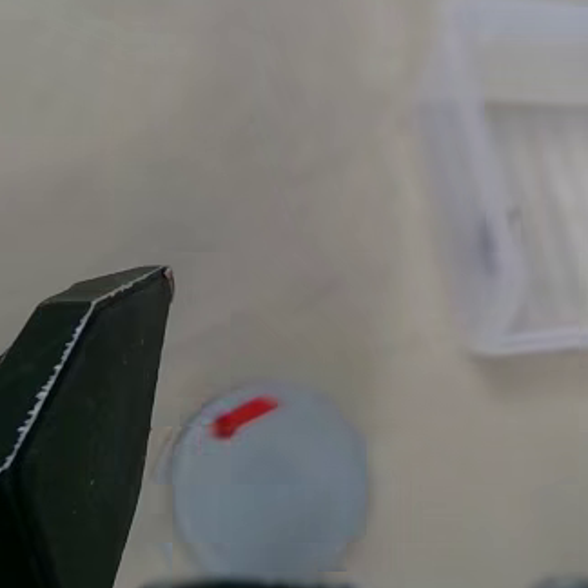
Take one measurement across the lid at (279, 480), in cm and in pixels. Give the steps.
Actual size ≈ 5.2 cm
Edges: (162, 470), (368, 489)
Size in pixels = sqrt((368 - 162)^2 + (489 - 470)^2) = 207 px
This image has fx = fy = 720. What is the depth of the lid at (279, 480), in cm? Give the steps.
Depth = focal length * actual size / size in pixels = 720 * 5.2 / 207 = 18.1 cm
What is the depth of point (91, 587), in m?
0.07
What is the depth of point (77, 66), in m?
0.21
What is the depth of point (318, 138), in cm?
23.0
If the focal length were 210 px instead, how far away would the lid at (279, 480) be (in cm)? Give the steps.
Depth = focal length * actual size / size in pixels = 210 * 5.2 / 207 = 5.3 cm
